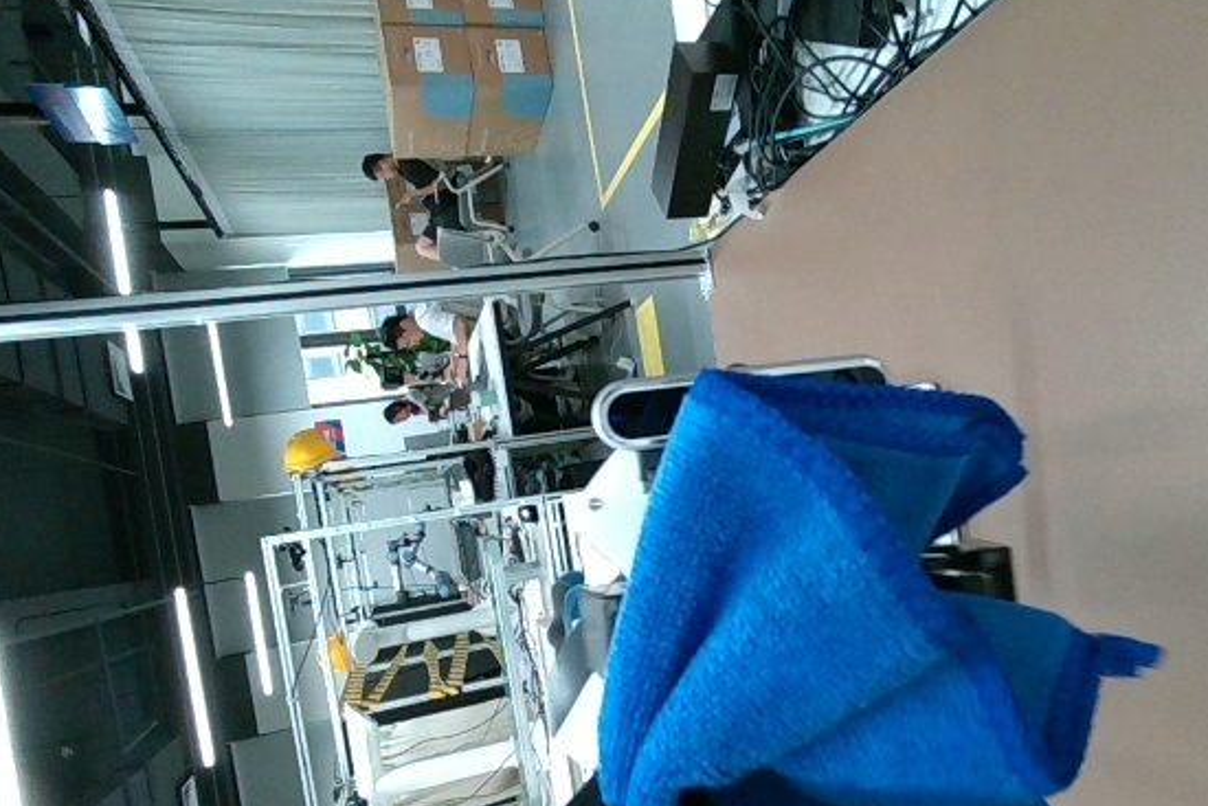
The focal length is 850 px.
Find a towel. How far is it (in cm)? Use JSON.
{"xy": [829, 673], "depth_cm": 13.8}
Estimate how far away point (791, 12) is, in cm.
102.0
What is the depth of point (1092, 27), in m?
0.664
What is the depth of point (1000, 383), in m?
0.834
